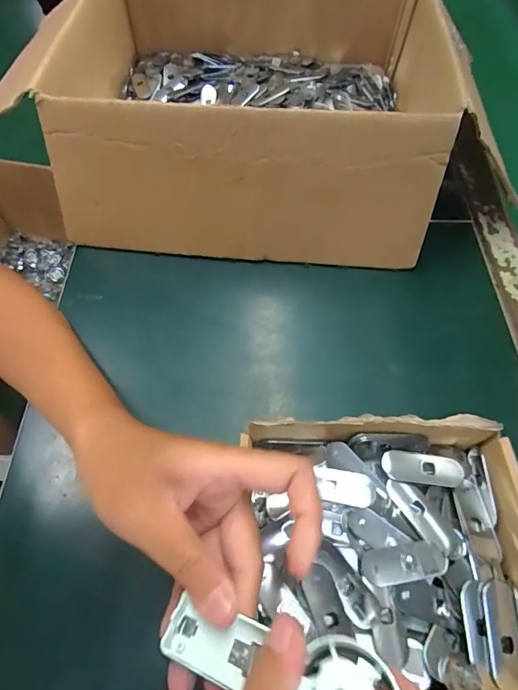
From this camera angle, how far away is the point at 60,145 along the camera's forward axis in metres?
0.34

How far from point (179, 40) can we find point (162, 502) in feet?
2.08

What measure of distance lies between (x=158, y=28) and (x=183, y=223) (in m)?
0.39

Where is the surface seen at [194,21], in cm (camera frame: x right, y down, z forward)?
(-8.7, -43.9, 53.0)

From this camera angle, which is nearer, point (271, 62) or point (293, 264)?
point (293, 264)

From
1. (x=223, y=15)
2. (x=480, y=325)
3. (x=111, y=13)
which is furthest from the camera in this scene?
(x=223, y=15)

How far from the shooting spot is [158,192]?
1.177ft

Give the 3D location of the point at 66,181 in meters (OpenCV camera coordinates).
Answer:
(-0.174, -0.147, 0.358)

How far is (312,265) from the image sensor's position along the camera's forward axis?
0.40 m

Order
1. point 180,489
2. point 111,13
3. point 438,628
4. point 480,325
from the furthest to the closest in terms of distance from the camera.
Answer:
point 111,13
point 480,325
point 438,628
point 180,489

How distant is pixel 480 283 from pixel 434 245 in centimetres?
5.7

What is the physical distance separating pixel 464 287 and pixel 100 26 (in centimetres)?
50.0

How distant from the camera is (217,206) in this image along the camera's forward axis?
1.197ft

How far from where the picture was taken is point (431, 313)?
383 mm

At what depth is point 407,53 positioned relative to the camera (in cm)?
44.7

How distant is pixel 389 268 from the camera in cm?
39.8

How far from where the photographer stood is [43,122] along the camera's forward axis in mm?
324

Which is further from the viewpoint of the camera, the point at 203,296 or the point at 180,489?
the point at 203,296

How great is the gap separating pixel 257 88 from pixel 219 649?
518 mm

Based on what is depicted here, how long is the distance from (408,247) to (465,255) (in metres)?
0.07

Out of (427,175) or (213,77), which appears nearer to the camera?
(427,175)

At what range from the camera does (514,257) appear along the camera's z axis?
40.8 cm

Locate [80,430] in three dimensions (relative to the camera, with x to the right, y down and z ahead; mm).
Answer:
(-99, 47, 230)
